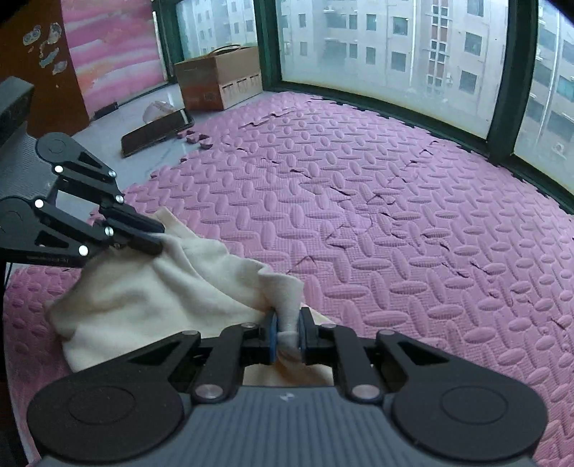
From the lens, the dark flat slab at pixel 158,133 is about 47.4 centimeters away.
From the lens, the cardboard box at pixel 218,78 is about 51.2 centimeters away.
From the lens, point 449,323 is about 17.6 centimeters away.
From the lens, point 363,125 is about 42.3 centimeters away.
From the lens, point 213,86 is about 53.1 centimeters away.
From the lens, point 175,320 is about 16.1 centimeters away.
